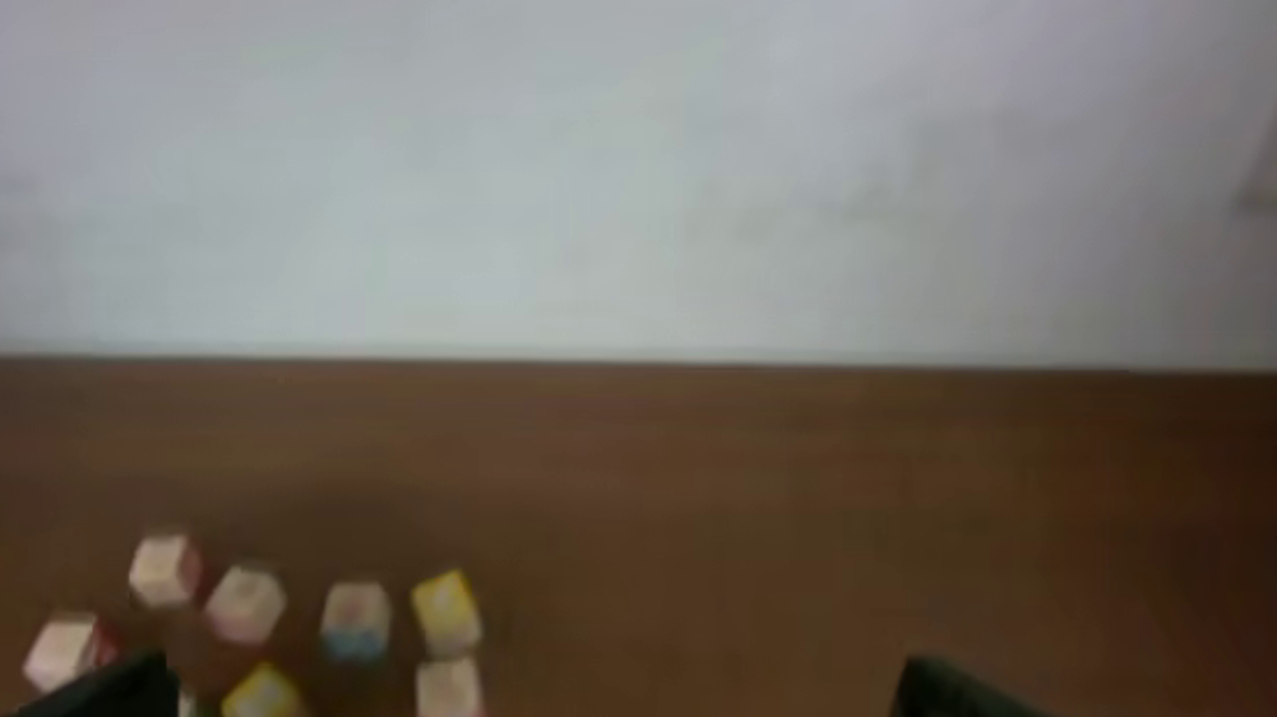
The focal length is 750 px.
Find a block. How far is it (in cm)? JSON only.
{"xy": [246, 602], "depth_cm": 43.9}
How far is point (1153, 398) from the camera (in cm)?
52.8
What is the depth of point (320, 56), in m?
0.486
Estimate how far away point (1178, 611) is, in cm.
40.9
